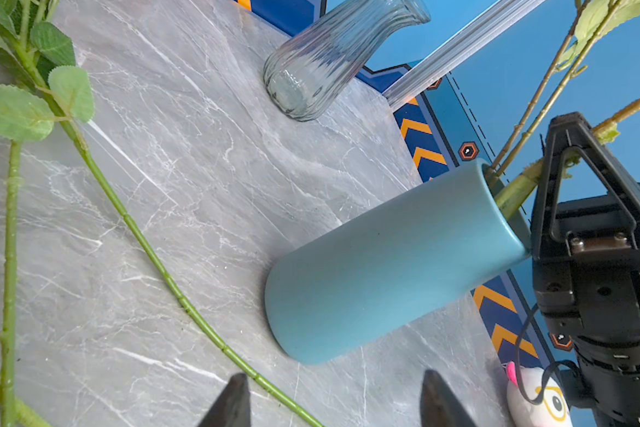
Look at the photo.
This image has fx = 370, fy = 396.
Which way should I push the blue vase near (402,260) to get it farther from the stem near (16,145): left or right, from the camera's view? right
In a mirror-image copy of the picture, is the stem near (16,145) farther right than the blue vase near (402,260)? yes
